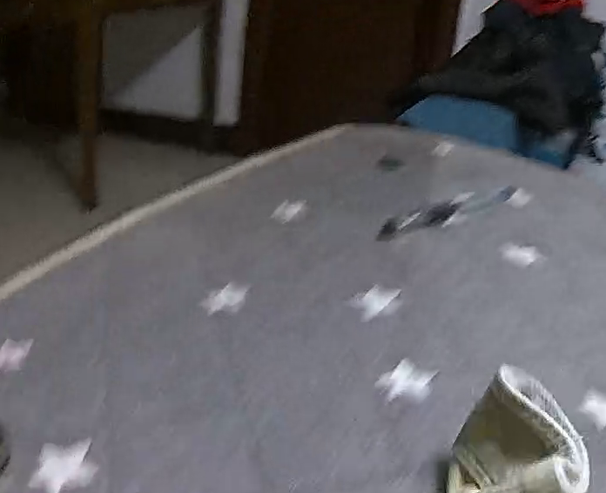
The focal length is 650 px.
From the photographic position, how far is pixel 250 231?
416mm

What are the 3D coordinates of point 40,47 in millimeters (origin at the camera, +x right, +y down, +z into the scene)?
(-1428, -1117, 3182)

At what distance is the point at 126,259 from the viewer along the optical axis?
1.235ft

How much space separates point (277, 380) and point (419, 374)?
64 mm

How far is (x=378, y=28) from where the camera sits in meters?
2.326

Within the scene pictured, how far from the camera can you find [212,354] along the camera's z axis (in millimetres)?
291

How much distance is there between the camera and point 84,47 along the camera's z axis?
2046 millimetres

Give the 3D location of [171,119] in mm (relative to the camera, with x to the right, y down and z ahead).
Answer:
(-610, -591, 2900)

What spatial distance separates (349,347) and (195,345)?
0.072 meters

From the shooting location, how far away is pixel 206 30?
2.629 meters

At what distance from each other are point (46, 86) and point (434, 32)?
209.2 cm

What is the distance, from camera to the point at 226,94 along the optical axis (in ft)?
8.910

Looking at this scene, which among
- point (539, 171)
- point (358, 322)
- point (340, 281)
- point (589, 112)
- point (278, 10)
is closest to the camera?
point (358, 322)

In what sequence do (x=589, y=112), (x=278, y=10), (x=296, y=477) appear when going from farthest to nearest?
(x=278, y=10), (x=589, y=112), (x=296, y=477)

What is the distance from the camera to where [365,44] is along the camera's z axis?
2.372 m

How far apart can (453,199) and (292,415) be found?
28.1 cm

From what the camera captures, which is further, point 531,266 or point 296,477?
point 531,266

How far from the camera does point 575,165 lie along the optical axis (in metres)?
1.681

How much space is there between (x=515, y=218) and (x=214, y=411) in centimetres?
30.5

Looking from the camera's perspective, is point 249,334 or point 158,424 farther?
point 249,334

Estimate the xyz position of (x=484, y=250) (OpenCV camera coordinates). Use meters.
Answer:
(0.117, 0.001, 0.411)

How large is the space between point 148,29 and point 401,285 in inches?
107.70

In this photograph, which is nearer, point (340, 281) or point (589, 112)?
point (340, 281)
